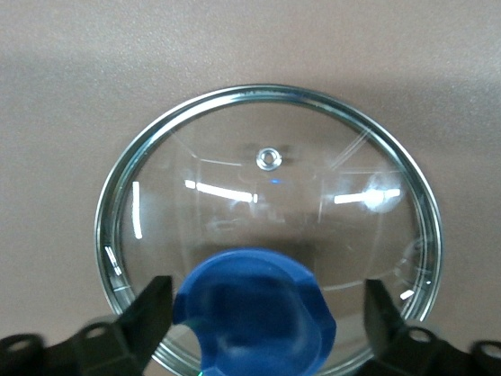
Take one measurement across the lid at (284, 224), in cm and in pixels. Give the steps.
True size ≈ 17.3 cm
Opposite edges: (114, 166), (439, 278)
Size in pixels = √((439 − 114)² + (278 − 166)²) = 344 px
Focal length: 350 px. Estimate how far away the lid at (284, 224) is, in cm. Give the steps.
Depth = focal length × true size / size in pixels = 350 × 17.3 / 344 = 17.6 cm
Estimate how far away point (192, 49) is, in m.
0.16
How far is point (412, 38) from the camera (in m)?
0.16
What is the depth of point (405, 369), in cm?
8.6
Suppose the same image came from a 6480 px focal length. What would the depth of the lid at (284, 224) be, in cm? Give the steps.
Depth = focal length × true size / size in pixels = 6480 × 17.3 / 344 = 325.9 cm
